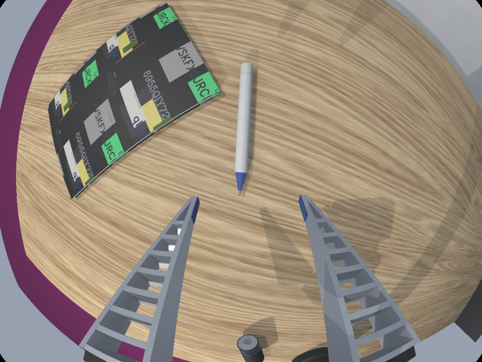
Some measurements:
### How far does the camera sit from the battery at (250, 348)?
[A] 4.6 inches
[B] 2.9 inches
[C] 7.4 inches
C

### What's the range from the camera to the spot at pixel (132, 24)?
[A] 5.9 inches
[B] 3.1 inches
A

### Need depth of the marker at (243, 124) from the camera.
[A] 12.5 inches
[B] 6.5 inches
B

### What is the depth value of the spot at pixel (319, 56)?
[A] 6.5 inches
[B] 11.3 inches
A

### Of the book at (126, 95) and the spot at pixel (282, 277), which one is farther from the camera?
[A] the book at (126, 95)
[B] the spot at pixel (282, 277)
B

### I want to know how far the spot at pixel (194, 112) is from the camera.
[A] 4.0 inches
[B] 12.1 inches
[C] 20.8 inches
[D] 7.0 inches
D

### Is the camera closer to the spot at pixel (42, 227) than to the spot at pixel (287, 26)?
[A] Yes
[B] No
B

